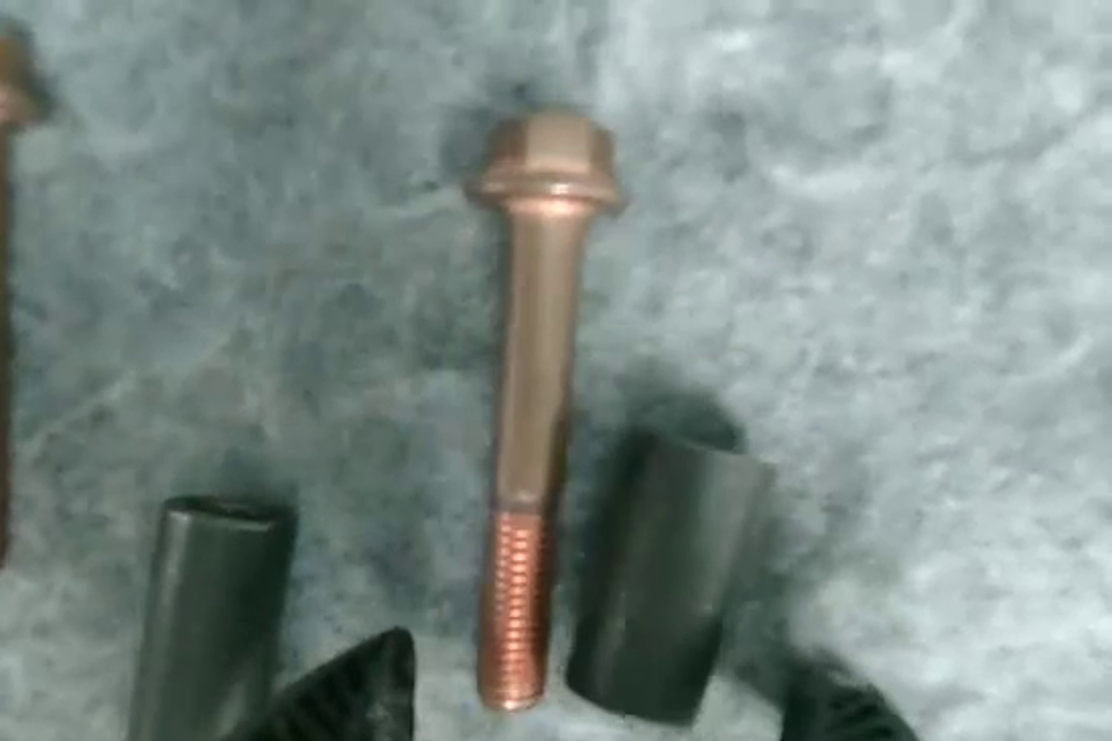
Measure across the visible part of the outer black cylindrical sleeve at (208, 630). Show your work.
Real span ≈ 1.8 cm
Edges: (142, 621), (276, 641)
Apparent span = √((276 − 142)² + (641 − 621)²) = 135 px
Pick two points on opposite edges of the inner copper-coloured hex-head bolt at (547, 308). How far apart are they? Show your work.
Real span ≈ 6.3 cm
Edges: (546, 112), (550, 616)
Apparent span = √((550 − 546)² + (616 − 112)²) = 504 px
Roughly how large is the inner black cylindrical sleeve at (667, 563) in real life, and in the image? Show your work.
Real span ≈ 3.4 cm
Edges: (622, 712), (702, 448)
Apparent span = √((702 − 622)² + (712 − 448)²) = 276 px
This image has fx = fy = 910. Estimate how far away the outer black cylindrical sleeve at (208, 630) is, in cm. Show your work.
Distance from the camera = focal length × real span / apparent span = 910 × 1.8 / 135 = 12.1 cm
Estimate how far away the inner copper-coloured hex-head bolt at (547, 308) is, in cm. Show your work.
Distance from the camera = focal length × real span / apparent span = 910 × 6.3 / 504 = 11.4 cm
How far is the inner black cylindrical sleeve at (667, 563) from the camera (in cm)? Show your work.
Distance from the camera = focal length × real span / apparent span = 910 × 3.4 / 276 = 11.2 cm
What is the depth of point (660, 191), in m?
0.117
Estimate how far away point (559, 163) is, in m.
0.110
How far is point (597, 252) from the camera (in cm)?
11.9
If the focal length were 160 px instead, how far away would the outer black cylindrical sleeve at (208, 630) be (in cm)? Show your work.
Distance from the camera = focal length × real span / apparent span = 160 × 1.8 / 135 = 2.1 cm
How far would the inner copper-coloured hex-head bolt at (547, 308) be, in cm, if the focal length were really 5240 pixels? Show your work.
Distance from the camera = focal length × real span / apparent span = 5240 × 6.3 / 504 = 65.5 cm
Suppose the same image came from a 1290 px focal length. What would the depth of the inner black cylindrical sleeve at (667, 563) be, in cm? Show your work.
Distance from the camera = focal length × real span / apparent span = 1290 × 3.4 / 276 = 15.9 cm
